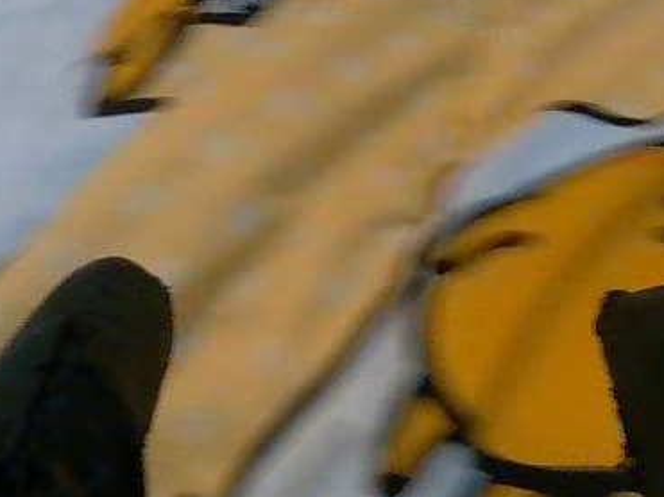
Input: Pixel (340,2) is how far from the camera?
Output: 27 centimeters
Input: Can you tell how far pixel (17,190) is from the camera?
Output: 27 centimeters
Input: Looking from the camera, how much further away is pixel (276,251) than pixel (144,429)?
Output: 14 centimeters
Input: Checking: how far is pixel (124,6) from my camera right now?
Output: 30 centimeters
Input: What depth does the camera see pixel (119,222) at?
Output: 22 centimeters
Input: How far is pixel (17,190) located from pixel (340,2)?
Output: 14 centimeters
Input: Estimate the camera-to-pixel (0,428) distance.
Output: 6 centimeters
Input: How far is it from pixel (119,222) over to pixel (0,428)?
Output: 16 centimeters
